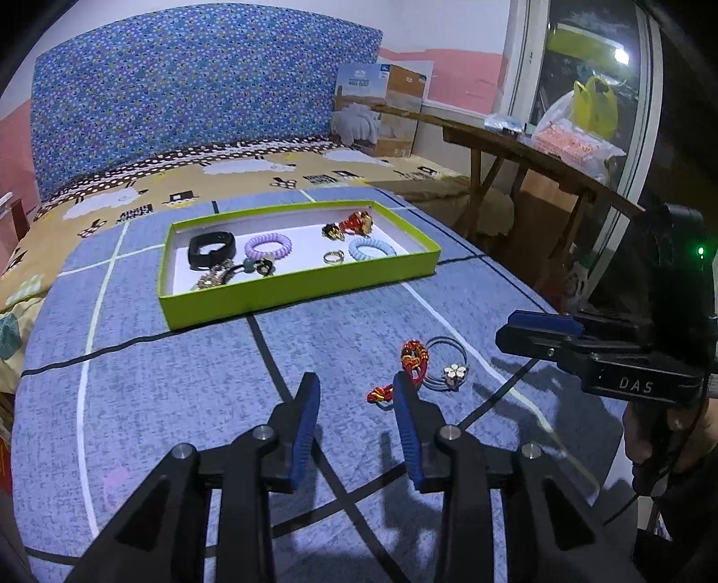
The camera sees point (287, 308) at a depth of 22.7 cm.
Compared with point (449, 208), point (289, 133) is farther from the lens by 46.2 cm.
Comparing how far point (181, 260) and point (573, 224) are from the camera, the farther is point (573, 224).
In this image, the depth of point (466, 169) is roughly 120.1 cm.
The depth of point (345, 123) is 126.7 cm.
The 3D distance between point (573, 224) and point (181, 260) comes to 89.8 cm.
